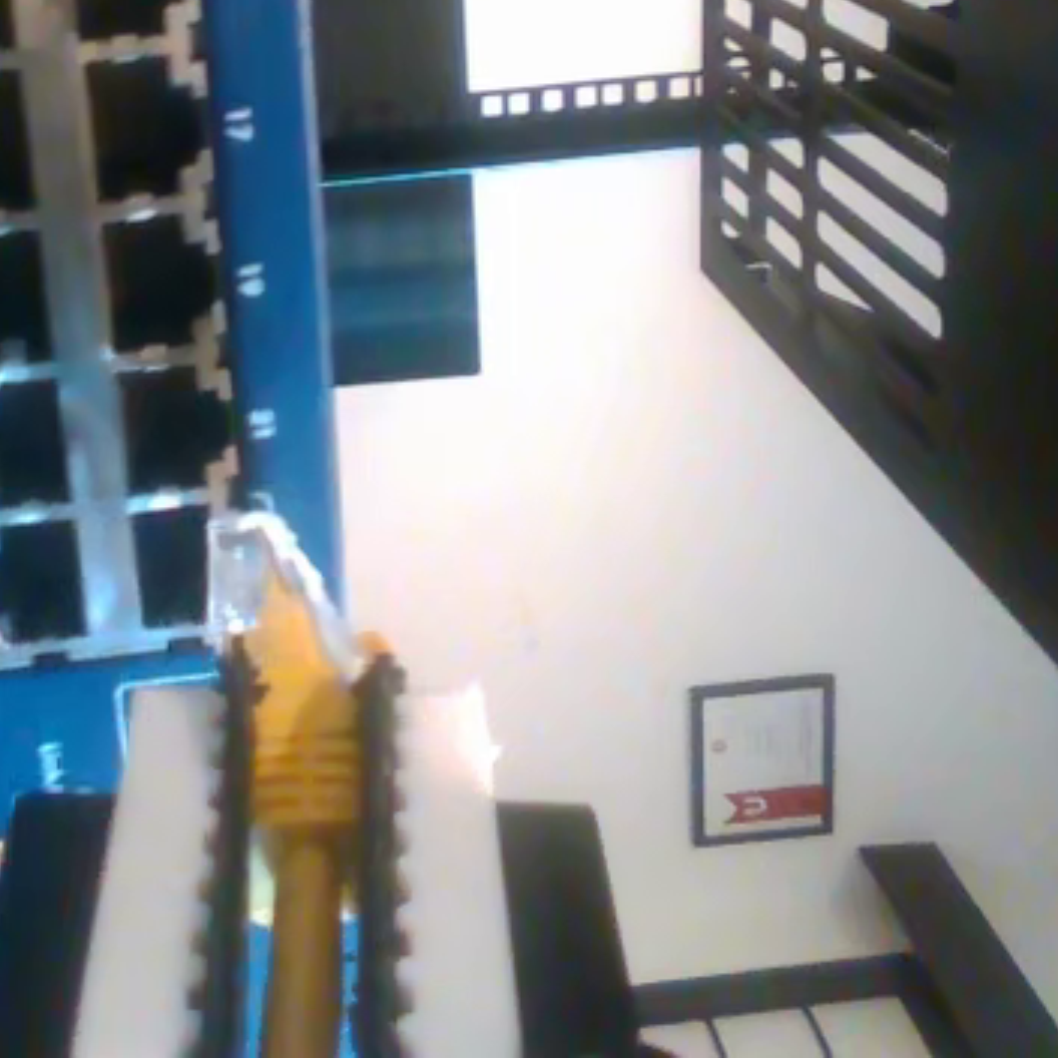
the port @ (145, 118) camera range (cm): 15.8
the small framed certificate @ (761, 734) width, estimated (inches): 11.7
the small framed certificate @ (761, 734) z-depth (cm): 382.4
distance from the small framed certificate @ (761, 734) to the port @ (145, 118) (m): 3.877
